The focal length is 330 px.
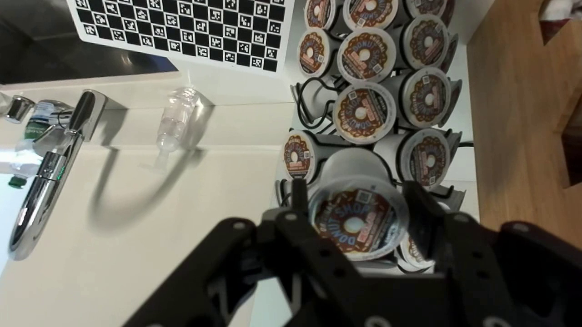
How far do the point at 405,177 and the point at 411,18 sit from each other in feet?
0.52

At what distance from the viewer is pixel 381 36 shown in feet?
0.92

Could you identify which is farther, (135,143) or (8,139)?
(8,139)

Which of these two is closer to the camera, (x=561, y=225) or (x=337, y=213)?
(x=337, y=213)

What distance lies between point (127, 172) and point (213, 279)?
78.0cm

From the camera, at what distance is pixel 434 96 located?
0.913 feet

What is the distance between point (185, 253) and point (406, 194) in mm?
587

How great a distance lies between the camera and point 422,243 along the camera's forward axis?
140 millimetres

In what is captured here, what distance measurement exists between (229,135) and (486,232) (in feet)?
2.05

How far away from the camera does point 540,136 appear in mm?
298

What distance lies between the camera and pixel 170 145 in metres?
0.68

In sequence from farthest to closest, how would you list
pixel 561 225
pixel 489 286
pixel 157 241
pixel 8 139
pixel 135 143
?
1. pixel 8 139
2. pixel 135 143
3. pixel 157 241
4. pixel 561 225
5. pixel 489 286

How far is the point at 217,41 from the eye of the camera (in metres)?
0.47

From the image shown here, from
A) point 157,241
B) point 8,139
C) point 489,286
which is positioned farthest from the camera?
point 8,139

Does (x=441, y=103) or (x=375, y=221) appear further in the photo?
(x=441, y=103)

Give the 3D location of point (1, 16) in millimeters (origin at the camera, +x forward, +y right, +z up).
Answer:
(859, -750, 381)

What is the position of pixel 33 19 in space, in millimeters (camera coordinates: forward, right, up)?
(856, -666, 372)

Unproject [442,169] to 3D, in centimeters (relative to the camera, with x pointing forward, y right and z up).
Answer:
(26.5, 11.8, -0.4)

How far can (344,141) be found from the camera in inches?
11.29

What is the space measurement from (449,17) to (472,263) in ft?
1.16

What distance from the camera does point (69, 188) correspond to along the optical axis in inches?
32.32

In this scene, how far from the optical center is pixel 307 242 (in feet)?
0.33

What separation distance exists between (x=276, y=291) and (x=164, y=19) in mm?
460
